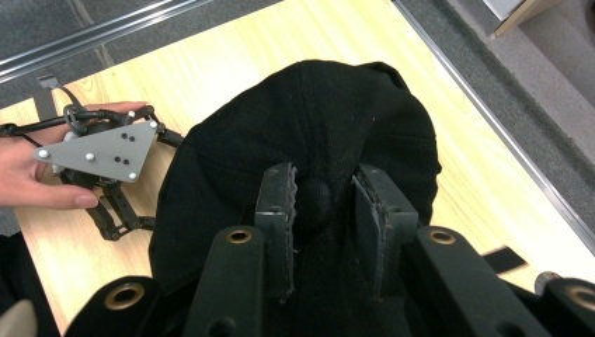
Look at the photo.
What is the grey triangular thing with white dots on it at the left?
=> It's a flat plate with white dots, attached to a black mechanical device held in someone's hand.
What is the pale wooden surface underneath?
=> the black cap
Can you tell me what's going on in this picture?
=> A black gripper reaches toward a dark fabric cap on a light wooden table while a person's hand holds another mechanical device at the left.
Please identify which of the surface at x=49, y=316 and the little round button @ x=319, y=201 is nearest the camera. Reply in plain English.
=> That would be the little round button @ x=319, y=201.
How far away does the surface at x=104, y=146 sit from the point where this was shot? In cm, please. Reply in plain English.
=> About 24.7 centimetres from the camera.
